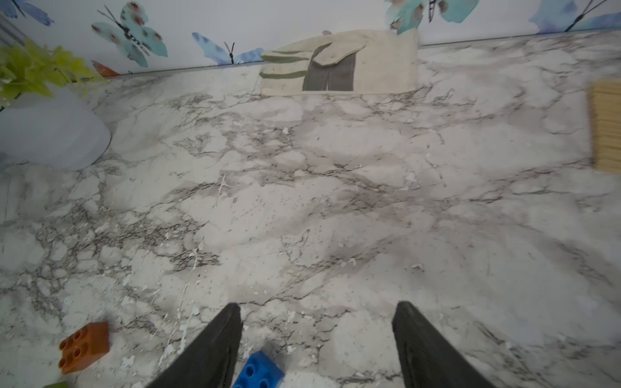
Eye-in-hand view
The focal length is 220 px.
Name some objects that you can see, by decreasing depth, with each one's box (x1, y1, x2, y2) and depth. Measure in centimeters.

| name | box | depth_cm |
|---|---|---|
| beige cloth | [261, 29, 418, 96] | 32.1 |
| orange toy brick | [58, 322, 109, 375] | 22.3 |

